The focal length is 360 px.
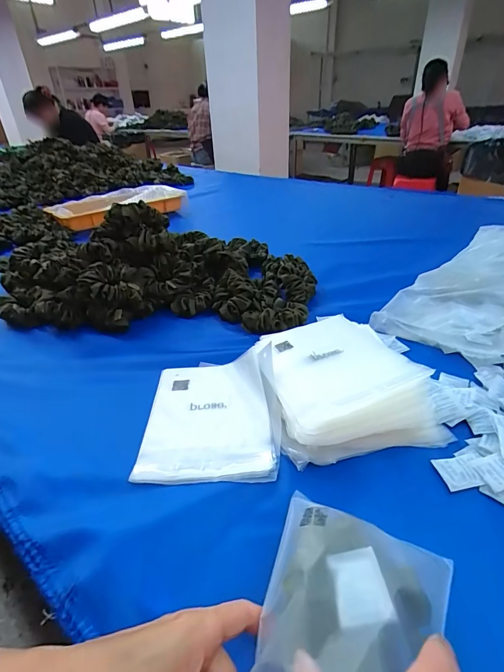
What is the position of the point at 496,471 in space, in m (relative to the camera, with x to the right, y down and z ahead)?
(0.224, 0.124, 0.332)

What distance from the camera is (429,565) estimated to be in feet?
0.876

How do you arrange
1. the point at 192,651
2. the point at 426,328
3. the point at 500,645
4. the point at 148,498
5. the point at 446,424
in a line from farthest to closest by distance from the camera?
1. the point at 426,328
2. the point at 446,424
3. the point at 148,498
4. the point at 500,645
5. the point at 192,651

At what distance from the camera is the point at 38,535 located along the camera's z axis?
31.1 cm

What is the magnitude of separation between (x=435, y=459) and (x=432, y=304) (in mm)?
335

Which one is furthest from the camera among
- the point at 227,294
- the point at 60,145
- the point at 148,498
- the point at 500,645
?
the point at 60,145

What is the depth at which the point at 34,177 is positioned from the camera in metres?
1.620

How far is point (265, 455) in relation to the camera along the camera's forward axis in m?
0.367

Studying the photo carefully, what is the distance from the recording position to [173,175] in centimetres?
176.0

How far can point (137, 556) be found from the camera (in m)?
0.295

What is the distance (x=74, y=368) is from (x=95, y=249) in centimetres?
22.4

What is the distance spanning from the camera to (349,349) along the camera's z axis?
47.4cm

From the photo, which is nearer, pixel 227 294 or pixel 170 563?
pixel 170 563

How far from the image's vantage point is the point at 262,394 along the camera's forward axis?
1.424ft

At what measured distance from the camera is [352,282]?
74.9 cm

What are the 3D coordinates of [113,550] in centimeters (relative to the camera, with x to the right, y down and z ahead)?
(-11.4, 17.6, 29.7)

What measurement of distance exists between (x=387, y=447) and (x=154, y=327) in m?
0.409

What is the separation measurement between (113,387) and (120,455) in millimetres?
119

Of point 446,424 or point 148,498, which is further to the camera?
point 446,424

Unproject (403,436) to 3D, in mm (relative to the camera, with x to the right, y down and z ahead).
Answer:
(154, 103, 369)

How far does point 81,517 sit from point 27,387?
0.810ft

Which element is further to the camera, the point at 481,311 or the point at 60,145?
the point at 60,145

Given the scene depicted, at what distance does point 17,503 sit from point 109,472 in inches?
3.24
